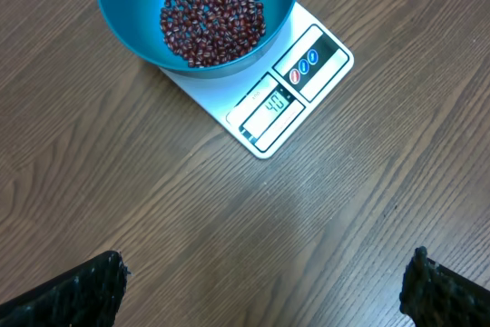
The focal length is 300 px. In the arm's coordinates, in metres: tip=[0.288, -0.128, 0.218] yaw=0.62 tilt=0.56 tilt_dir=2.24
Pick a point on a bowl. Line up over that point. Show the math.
Bowl: at (196, 37)
Where the gripper would land: (273, 217)
Gap right in the image ≈ -0.078 m
Gap up in the image ≈ 0.178 m
Image right, in the arm's axes = (cos(yaw), sin(yaw)) = (cos(0.62), sin(0.62)) = (0.814, 0.581)
Image up, in the arm's axes = (-sin(yaw), cos(yaw)) = (-0.581, 0.814)
Move = gap right * image right + gap up * image up = -0.078 * (0.814, 0.581) + 0.178 * (-0.581, 0.814) = (-0.167, 0.100) m
Goal = tip + move = (0.288, -0.128) + (-0.167, 0.100) = (0.121, -0.028) m
Distance to move = sqrt((-0.167)^2 + 0.100^2) = 0.195 m
Lined up before the move (within 0.02 m)? 0.195 >= 0.02, so no
